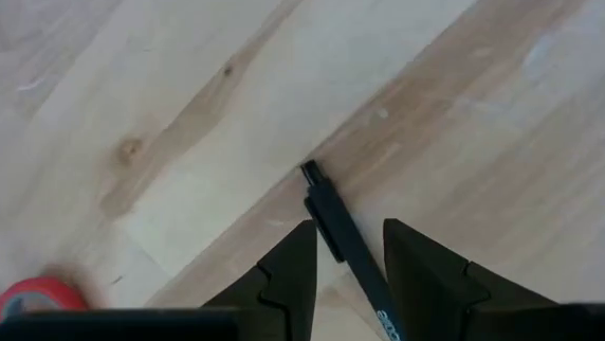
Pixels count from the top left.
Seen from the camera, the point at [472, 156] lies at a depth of 12.6 cm.
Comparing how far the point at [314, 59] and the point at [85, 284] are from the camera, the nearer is the point at [314, 59].
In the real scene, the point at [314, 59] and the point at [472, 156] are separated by 7.0 cm, point to point.
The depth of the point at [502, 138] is 12.3 cm.
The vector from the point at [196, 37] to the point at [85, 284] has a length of 13.1 cm.
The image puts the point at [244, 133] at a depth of 14.0 cm.
